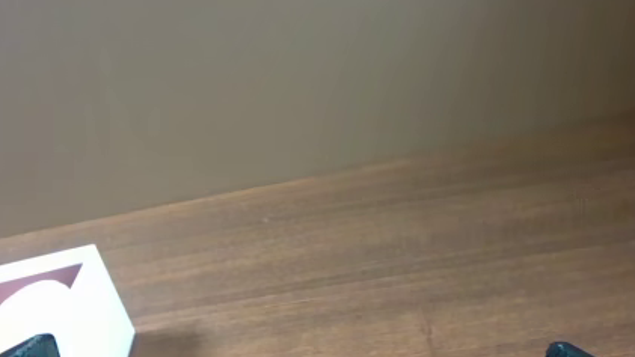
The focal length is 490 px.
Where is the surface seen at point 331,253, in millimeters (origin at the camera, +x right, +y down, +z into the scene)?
(13, 72, 470)

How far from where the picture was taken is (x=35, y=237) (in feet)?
2.071

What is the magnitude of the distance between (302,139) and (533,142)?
284mm

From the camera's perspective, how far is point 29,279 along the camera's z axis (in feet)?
1.227

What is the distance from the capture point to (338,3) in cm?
54.5

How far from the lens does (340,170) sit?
0.637 m

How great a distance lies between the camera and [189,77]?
57.1 centimetres

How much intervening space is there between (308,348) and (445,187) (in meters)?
0.265

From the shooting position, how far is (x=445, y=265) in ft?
1.380

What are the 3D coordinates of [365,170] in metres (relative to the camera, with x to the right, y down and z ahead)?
(0.061, -0.009, 0.622)

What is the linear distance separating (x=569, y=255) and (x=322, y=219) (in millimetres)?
242

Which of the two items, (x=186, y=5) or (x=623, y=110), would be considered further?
(x=623, y=110)

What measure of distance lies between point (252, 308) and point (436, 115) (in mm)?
341

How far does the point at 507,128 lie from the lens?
0.630 meters

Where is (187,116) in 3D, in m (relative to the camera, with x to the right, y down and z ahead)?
(-0.157, -0.075, 0.591)

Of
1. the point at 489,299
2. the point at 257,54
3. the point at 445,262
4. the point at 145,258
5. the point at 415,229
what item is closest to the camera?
the point at 489,299

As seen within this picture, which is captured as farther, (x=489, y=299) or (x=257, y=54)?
(x=257, y=54)

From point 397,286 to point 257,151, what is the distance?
28.4 cm

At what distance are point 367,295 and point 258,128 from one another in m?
0.280

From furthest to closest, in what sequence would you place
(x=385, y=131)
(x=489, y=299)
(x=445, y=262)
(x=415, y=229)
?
(x=385, y=131) > (x=415, y=229) > (x=445, y=262) > (x=489, y=299)

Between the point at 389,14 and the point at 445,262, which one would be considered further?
the point at 389,14

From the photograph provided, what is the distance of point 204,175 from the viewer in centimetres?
62.8

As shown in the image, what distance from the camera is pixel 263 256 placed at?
487mm
